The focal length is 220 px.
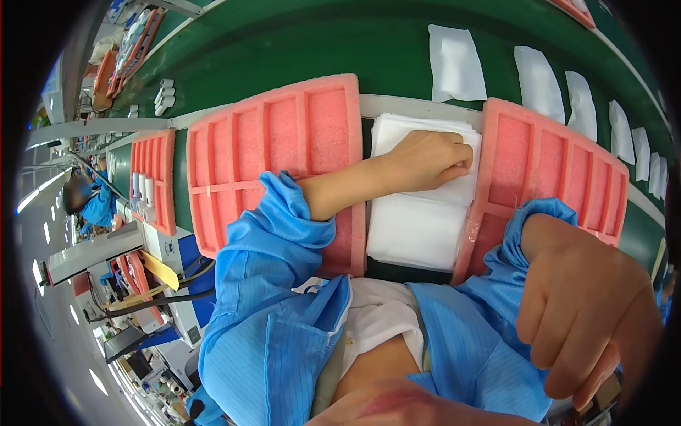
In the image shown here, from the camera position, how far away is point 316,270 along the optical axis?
0.34 m

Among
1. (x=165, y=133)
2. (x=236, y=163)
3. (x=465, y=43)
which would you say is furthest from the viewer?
(x=165, y=133)

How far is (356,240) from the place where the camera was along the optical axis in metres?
0.34

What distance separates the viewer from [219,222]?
426mm

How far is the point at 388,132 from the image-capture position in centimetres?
29.8

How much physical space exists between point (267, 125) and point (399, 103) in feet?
0.75

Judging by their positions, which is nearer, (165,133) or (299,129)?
(299,129)

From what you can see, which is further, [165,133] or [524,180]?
[165,133]

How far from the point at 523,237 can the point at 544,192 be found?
14.1 centimetres

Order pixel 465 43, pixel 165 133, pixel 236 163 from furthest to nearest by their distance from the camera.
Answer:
1. pixel 165 133
2. pixel 236 163
3. pixel 465 43

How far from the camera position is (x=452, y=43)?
9.11 inches

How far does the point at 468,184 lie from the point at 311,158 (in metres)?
0.25

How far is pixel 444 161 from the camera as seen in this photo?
0.23 m

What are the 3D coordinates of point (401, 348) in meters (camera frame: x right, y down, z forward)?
(0.056, 0.149, 0.203)

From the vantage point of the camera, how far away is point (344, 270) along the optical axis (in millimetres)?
349

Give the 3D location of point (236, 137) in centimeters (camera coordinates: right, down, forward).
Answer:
(-22.7, -14.9, 36.4)

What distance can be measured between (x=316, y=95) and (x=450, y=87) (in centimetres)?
21.4

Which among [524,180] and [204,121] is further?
[204,121]

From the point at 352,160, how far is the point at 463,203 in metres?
0.18

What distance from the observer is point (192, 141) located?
0.40 meters

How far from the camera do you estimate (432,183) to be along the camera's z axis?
25.2 centimetres

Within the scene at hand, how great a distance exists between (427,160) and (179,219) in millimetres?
717

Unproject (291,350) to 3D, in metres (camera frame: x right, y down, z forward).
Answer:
(-0.049, 0.111, 0.147)
